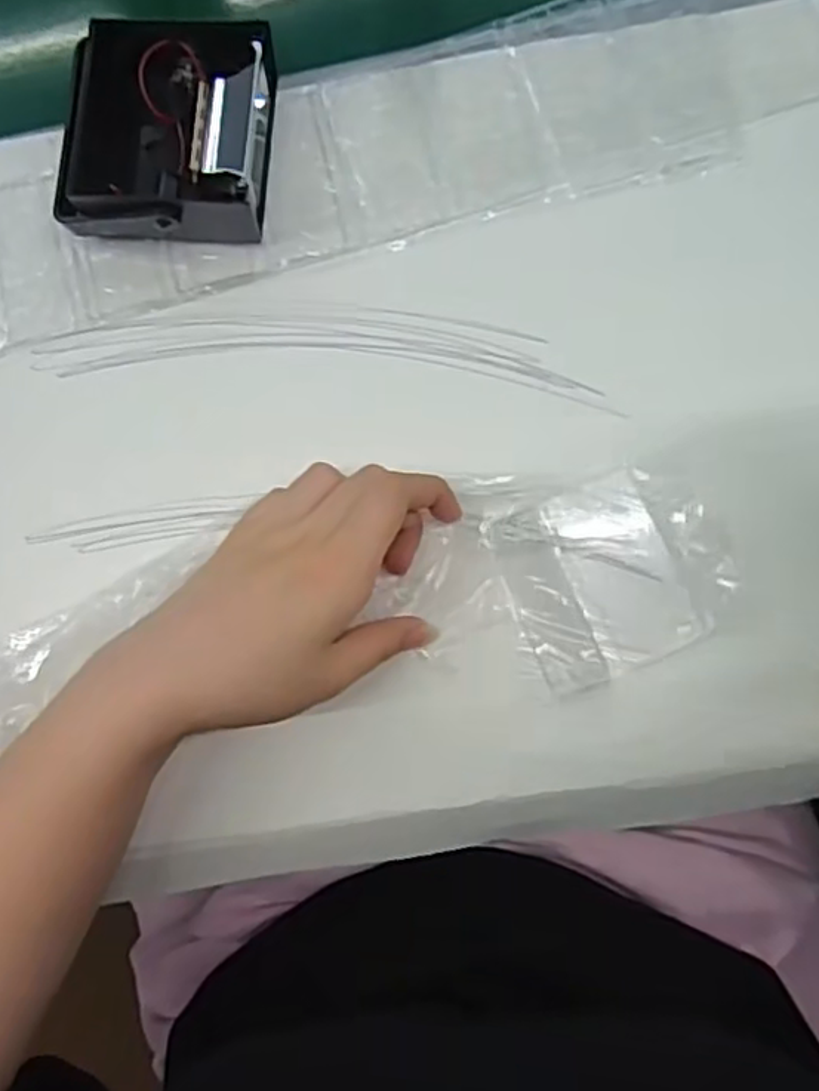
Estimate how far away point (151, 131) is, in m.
0.368
